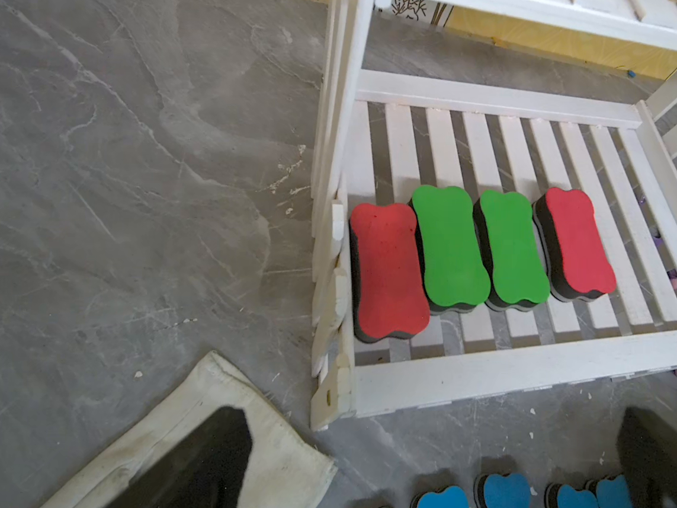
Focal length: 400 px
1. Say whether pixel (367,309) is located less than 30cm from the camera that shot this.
Yes
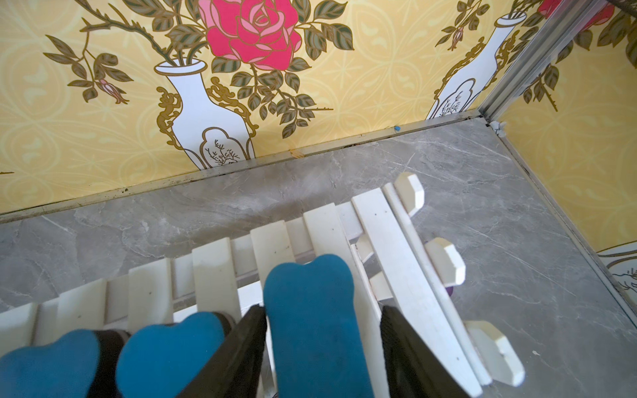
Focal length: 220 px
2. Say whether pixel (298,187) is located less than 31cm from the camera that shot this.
No
